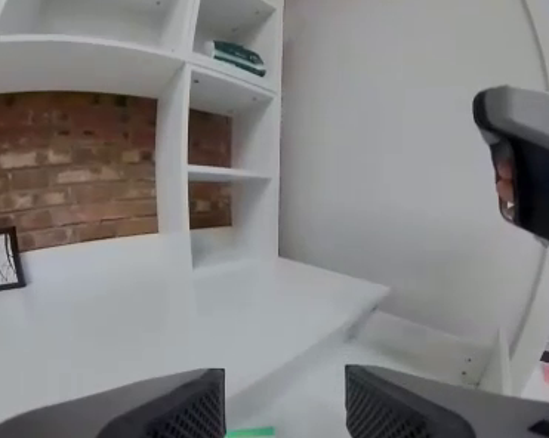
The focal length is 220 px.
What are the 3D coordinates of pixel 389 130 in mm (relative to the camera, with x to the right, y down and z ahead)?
(402, -323, 730)

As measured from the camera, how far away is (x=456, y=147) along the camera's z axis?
57.4cm

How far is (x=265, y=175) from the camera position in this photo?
0.67 metres

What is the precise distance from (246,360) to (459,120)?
2.780 ft

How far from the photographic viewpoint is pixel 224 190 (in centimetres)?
93.4

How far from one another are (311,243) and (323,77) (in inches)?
29.29

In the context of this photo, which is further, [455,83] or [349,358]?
[455,83]

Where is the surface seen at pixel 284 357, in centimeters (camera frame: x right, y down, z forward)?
(1.2, 17.2, 24.5)

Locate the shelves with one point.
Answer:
(105, 31)

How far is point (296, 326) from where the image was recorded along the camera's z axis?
1.036 ft

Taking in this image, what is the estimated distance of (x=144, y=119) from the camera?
69.7 cm

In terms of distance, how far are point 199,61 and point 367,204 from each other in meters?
0.69

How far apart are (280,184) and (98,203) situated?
781 mm

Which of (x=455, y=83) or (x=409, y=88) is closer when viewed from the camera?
(x=455, y=83)

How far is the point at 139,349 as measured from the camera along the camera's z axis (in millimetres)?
245

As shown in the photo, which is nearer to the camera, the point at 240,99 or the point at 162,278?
the point at 162,278

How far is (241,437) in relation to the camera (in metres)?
0.22

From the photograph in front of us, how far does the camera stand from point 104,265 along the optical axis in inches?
22.13
